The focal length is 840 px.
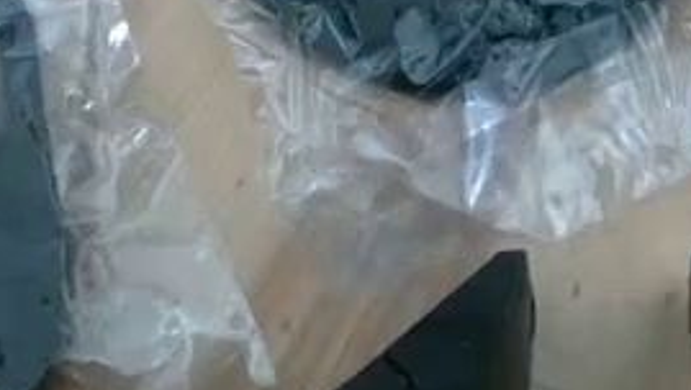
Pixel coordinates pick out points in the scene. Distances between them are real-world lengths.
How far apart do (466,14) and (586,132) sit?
0.03 metres

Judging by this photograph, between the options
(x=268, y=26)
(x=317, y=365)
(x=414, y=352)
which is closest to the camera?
(x=414, y=352)

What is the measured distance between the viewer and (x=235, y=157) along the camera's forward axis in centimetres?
12.3

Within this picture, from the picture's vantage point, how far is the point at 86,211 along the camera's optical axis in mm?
122

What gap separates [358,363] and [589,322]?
0.03 meters

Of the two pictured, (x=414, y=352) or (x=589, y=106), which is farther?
(x=589, y=106)

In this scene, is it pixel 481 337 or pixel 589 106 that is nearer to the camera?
pixel 481 337

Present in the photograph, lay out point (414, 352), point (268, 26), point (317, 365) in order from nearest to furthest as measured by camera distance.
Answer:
point (414, 352), point (317, 365), point (268, 26)

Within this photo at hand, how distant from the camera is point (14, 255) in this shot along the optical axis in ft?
0.39

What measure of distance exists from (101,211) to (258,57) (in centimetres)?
3.1

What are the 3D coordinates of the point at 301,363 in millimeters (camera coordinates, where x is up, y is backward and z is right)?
(-21, -111, -5)

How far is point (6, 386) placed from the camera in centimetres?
11.3

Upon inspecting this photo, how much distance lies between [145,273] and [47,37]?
40mm

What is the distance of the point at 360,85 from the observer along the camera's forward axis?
0.13 m

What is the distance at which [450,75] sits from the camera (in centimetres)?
12.5

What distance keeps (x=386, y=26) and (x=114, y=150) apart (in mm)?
42

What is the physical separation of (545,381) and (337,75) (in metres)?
0.05

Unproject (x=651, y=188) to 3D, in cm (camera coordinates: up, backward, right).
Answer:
(0.1, -11.5, 4.4)

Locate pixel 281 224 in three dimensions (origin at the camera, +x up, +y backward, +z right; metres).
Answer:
(-0.004, -0.119, -0.008)

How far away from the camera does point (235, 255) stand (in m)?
0.12

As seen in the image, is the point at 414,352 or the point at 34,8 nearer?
the point at 414,352

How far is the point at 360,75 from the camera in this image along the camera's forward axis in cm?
12.7

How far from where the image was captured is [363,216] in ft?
0.39
